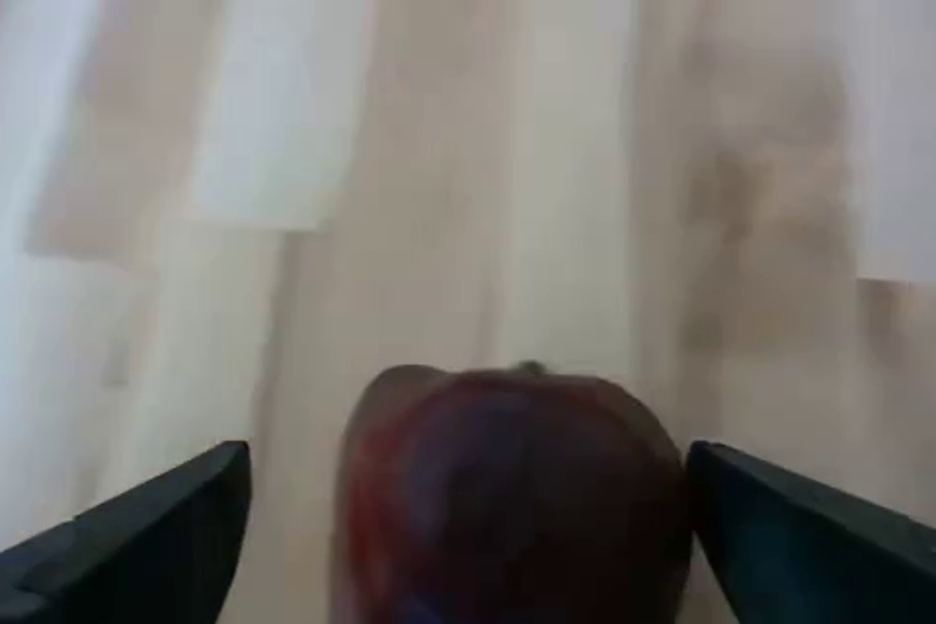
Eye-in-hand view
**What is the depth value of the dark red apple at 517,515, in cm? A rough figure will do.**
9

